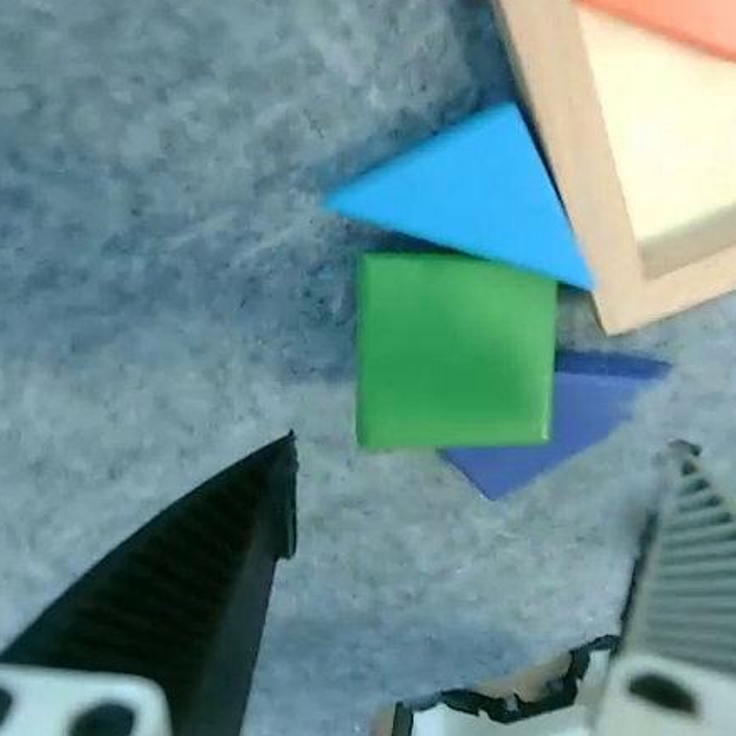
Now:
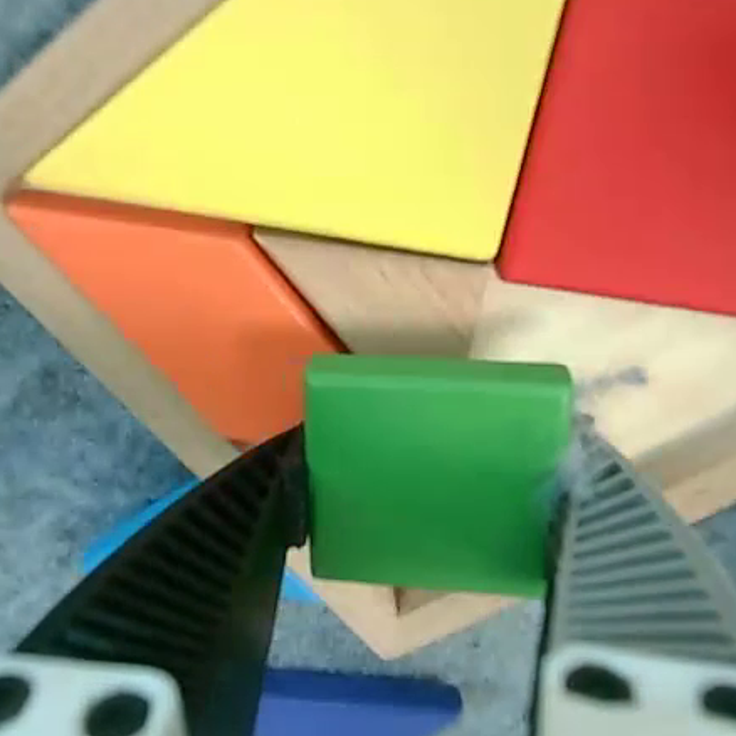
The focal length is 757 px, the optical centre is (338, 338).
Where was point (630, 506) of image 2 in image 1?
on the gripper
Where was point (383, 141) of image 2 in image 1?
out of view
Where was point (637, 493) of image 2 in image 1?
on the gripper
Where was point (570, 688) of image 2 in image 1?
on the gripper
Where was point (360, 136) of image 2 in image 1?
out of view
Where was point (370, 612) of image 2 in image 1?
[621, 279]
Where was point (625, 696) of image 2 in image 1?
on the gripper
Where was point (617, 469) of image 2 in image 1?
on the gripper
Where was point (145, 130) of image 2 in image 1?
out of view
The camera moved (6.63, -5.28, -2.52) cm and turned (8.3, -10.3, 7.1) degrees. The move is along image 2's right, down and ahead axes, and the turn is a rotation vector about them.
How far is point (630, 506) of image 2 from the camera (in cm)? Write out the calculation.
Match in image 1: it moves with the camera, so can't triangulate
Estimated depth ≈ 10.1 cm
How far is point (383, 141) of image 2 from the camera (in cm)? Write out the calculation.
Match in image 1: out of view, so can't triangulate
Estimated depth ≈ 10.3 cm
